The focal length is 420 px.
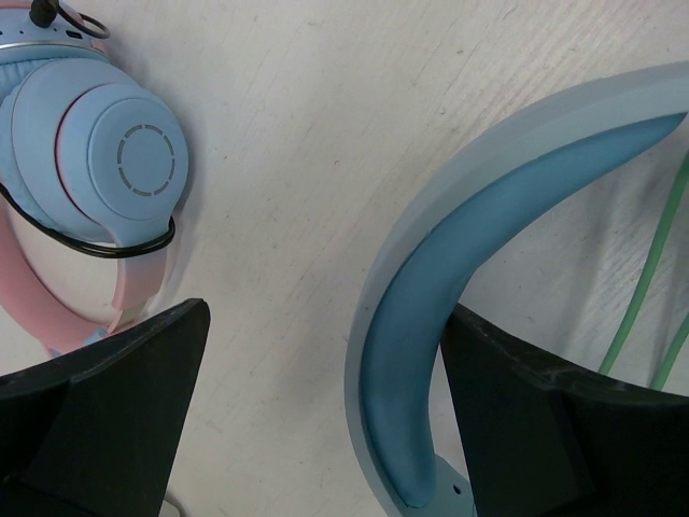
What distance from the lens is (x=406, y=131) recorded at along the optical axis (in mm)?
193

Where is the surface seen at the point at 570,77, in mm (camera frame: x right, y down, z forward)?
(92, -73, 165)

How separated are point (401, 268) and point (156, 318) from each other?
0.241 ft

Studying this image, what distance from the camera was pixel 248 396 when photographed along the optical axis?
0.854ft

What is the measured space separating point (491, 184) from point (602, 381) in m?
0.048

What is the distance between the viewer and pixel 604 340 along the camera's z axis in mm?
179

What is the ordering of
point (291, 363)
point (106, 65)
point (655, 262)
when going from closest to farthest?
point (655, 262) → point (106, 65) → point (291, 363)

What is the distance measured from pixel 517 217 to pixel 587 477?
0.062 meters

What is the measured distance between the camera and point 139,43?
0.785ft

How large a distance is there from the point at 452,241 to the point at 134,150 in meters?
0.155

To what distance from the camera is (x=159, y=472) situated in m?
0.113

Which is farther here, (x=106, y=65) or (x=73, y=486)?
(x=106, y=65)

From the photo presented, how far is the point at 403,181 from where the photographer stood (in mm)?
198

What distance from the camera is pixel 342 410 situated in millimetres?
236

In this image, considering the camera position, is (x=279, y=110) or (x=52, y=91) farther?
(x=279, y=110)

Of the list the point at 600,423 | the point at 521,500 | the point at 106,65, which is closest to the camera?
the point at 600,423

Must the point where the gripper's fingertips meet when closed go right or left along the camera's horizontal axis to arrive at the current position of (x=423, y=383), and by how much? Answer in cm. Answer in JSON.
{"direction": "right", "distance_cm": 3.4}

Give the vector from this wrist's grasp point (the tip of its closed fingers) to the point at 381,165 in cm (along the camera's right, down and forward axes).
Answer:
(2.7, -6.3, 5.1)

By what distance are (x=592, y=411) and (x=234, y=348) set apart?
0.222 metres

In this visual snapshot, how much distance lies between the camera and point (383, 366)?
131 millimetres

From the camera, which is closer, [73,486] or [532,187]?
[73,486]

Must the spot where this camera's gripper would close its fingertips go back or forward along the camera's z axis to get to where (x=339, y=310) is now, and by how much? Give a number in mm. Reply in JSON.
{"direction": "forward", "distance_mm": 75}

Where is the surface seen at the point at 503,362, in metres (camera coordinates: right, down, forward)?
(0.037, 0.022, 0.093)

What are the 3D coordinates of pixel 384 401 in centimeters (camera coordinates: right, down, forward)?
(1.6, 4.5, 13.6)

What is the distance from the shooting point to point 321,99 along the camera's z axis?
8.09 inches

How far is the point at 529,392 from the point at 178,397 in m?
0.096

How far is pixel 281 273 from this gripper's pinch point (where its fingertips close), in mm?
88
